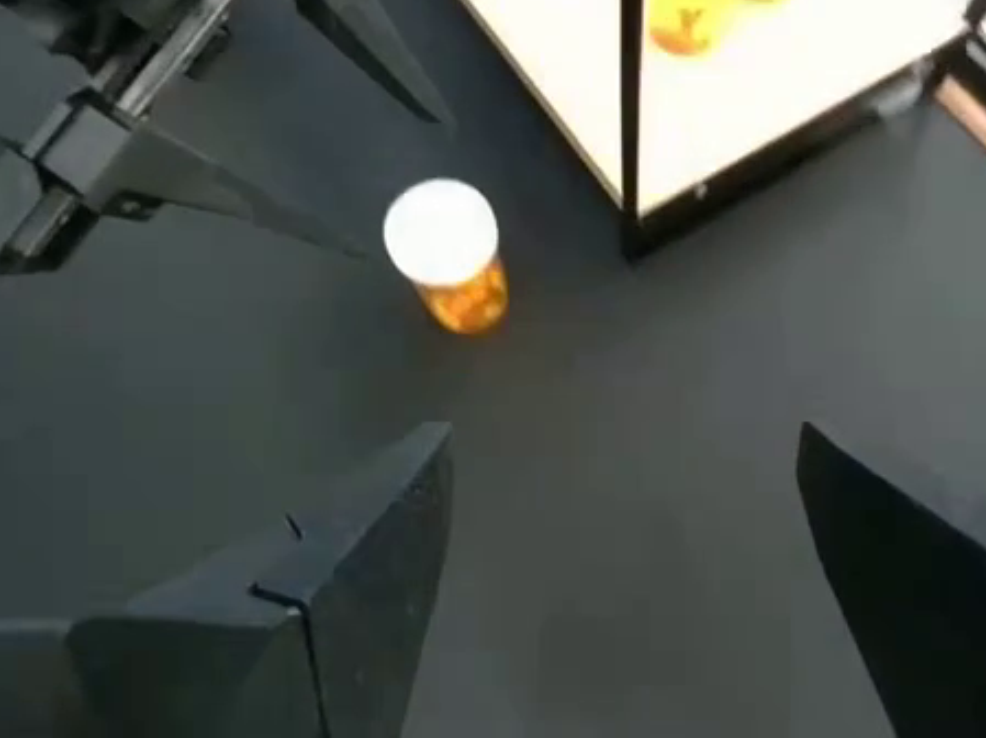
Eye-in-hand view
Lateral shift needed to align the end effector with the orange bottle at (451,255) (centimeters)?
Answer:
It comes to 6 cm to the left.
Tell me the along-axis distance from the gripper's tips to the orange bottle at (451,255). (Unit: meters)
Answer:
I'd say 0.19 m.
